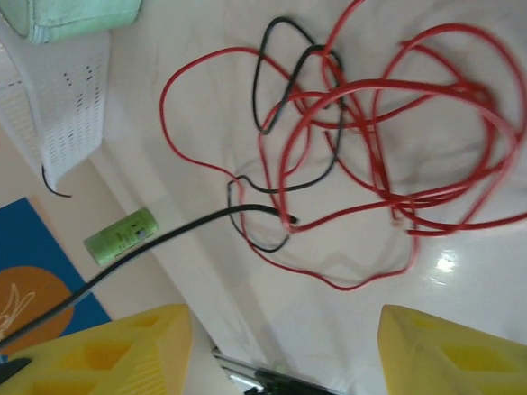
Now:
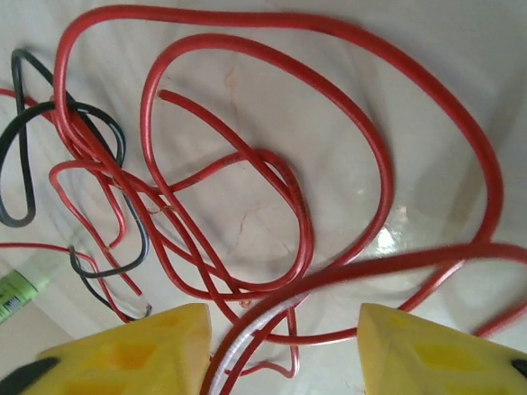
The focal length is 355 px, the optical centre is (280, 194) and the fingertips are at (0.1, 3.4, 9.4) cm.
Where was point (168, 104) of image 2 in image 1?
[415, 53]
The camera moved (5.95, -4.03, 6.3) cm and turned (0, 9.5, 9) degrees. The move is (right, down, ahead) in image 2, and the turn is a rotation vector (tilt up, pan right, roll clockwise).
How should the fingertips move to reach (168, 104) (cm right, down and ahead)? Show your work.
Match in image 1: (415, 53)
Lens distortion: small
Corrected for the turn = (415, 53) rotated by (0, -9.5, -9) degrees = (329, 45)
Shift in x = 329 - 168 = 161 px
Pixels from centre = 329 - 280 = 49 px
Depth = (focal length * move right - pixels from centre * move ahead) / shift = (355 * 5.95 - 49 * 6.3) / 161 = (2112.25 - 308.7) / 161 = 1803.55 / 161 = 11.2 cm
Right of the camera = (x - centre x) * depth / focal length = (168 - 280) * 11.2 / 355 = -3.5 cm
Down from the camera = (y - centre y) * depth / focal length = (104 - 194) * 11.2 / 355 = -2.8 cm
Offset = (right, down, depth) - fingertips = (-3.5, -2.8, 11.2) - (0.1, 3.4, 9.4) = (-3.6, -6.2, 1.8) cm
Between the fingers? no
